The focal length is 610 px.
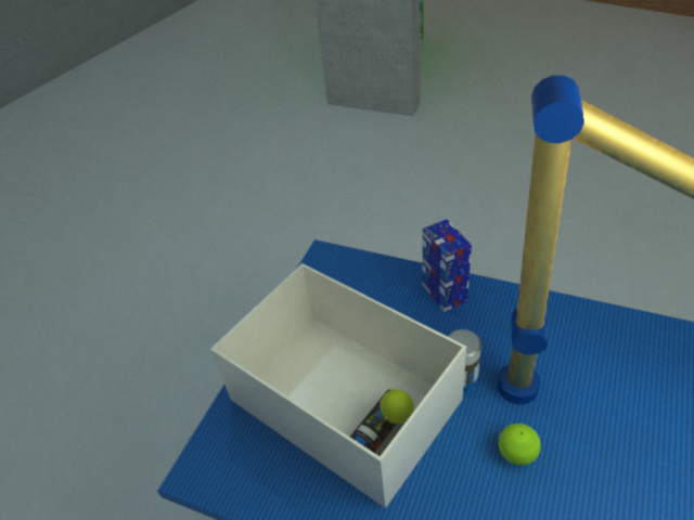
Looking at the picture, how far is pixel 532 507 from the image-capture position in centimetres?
102.2

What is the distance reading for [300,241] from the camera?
8.186ft

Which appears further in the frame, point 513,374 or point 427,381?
point 427,381

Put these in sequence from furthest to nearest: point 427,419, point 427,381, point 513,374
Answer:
point 427,381, point 513,374, point 427,419

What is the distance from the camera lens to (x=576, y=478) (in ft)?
3.448

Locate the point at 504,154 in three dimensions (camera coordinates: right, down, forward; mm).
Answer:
(724, -485, 2790)

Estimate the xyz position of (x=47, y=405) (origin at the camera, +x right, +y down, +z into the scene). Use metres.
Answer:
(-1.001, 0.487, 2.029)

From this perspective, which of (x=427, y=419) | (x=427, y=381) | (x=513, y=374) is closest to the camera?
(x=427, y=419)

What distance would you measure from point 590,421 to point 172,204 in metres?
2.114

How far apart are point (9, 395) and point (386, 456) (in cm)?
166.6

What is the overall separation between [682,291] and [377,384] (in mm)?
1447

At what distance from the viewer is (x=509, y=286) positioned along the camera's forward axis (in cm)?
137.5

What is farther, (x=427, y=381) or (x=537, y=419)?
(x=427, y=381)

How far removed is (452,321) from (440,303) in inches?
1.87

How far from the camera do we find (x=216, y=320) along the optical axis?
223.1 centimetres

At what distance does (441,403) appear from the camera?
107.4 centimetres

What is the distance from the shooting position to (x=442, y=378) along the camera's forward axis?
1020 mm

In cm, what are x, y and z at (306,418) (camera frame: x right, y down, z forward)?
(-6.8, 26.5, 101.5)

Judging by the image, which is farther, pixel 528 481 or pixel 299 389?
pixel 299 389

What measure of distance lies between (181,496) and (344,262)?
0.639m

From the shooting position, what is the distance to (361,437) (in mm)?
1081

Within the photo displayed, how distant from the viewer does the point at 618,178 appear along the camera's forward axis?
2.599 metres

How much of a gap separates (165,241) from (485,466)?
73.11 inches
